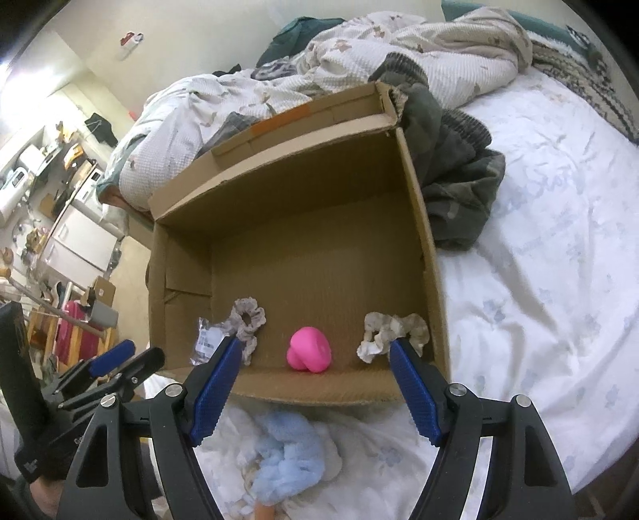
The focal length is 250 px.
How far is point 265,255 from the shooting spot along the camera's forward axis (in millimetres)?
297

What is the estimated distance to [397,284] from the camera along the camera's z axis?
0.229m

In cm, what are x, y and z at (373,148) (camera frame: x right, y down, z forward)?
(4.4, -10.0, 16.9)

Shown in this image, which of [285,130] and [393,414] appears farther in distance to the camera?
[285,130]

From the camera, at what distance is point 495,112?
297 millimetres

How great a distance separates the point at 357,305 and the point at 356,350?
0.045 m

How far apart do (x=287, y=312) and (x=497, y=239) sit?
250 mm

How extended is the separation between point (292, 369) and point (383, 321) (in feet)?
0.357

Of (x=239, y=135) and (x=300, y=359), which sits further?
(x=239, y=135)

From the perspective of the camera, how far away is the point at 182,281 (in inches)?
10.97

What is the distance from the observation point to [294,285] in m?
0.274

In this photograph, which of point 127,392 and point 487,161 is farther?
point 487,161

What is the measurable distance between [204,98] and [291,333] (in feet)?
2.429

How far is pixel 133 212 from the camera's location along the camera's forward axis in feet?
1.589

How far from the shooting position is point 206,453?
0.235 m

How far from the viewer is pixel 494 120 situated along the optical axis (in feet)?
0.947

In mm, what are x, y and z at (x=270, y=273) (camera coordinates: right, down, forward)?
(-56, -5, 289)
